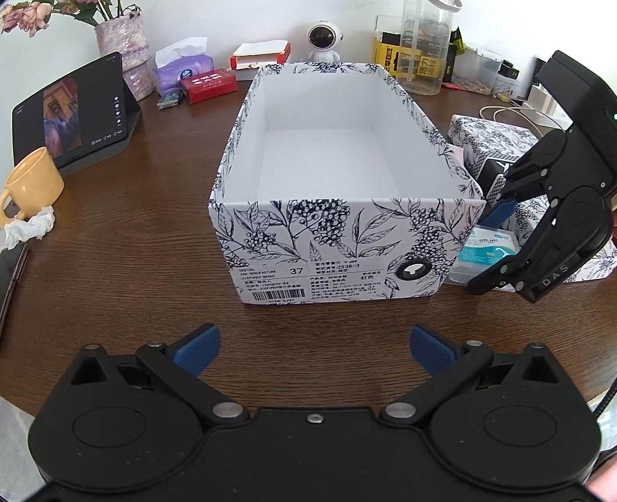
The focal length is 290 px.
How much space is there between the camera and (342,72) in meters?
0.32

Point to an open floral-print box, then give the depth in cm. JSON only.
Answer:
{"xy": [339, 234], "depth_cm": 15.8}

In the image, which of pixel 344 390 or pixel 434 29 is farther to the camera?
pixel 434 29

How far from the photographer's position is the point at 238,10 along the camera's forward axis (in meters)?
0.51

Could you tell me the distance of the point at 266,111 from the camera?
0.36m

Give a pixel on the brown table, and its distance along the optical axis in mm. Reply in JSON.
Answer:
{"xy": [122, 238], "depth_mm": 270}

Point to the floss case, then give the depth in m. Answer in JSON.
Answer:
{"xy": [484, 250], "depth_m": 0.218}

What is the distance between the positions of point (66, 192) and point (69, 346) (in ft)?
0.92

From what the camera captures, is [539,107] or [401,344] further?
[539,107]

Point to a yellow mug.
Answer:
(29, 187)

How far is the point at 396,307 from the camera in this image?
218 millimetres

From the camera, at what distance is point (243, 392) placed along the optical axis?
179 millimetres

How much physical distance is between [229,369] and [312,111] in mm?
328

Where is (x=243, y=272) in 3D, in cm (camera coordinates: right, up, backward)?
(-4.1, -1.3, -18.1)

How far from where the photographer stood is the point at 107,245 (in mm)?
264

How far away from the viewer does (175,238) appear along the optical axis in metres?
0.27

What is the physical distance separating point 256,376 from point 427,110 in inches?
19.83

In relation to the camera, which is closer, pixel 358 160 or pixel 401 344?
pixel 401 344

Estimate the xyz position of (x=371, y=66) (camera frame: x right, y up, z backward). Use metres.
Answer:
(0.079, 0.235, -0.316)

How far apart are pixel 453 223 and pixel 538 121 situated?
631mm

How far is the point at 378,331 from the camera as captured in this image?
0.674 ft
